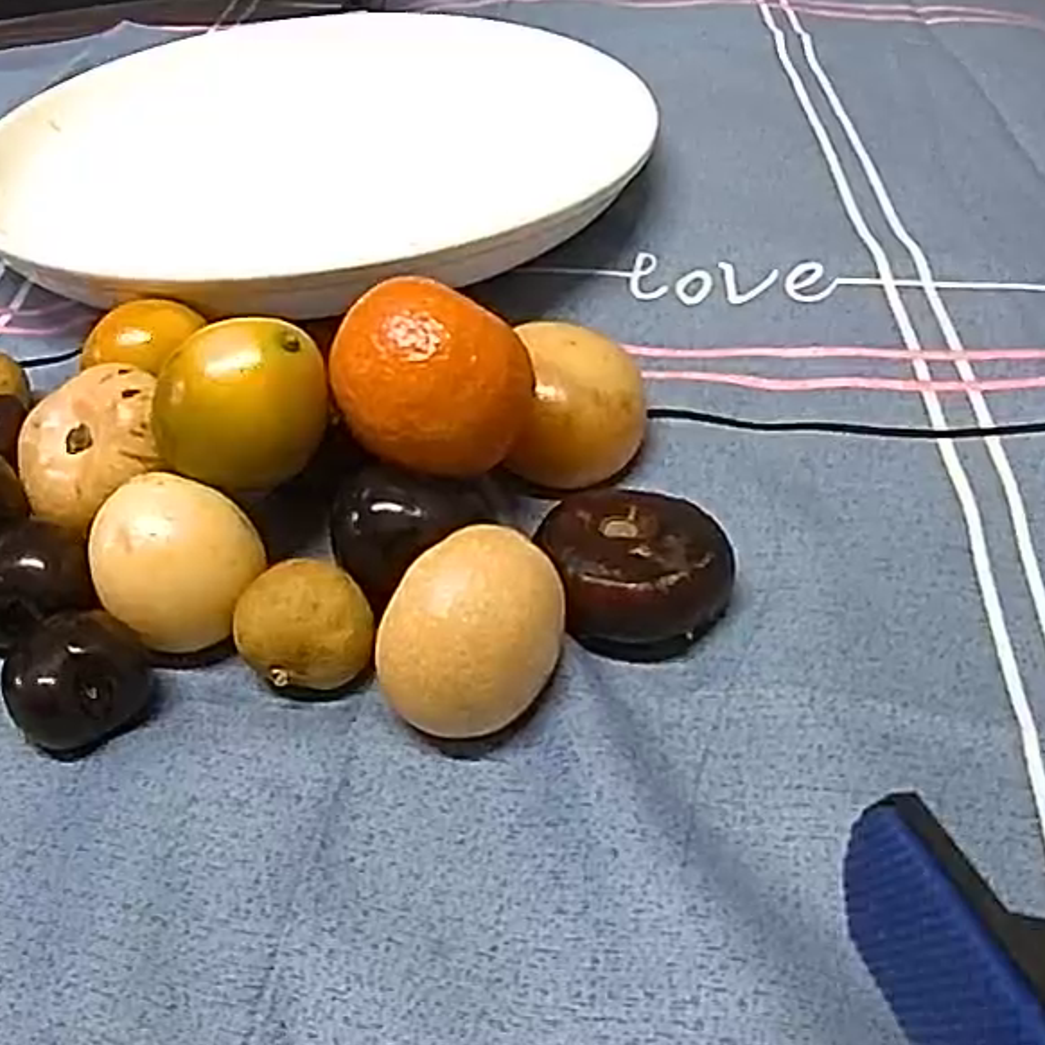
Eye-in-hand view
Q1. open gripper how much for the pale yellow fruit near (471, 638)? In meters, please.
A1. approximately 0.033 m

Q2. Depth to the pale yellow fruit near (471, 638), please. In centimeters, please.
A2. approximately 19.7 cm

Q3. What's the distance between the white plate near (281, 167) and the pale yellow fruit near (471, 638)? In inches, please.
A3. approximately 10.8 in

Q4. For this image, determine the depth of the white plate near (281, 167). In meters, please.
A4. approximately 0.417 m

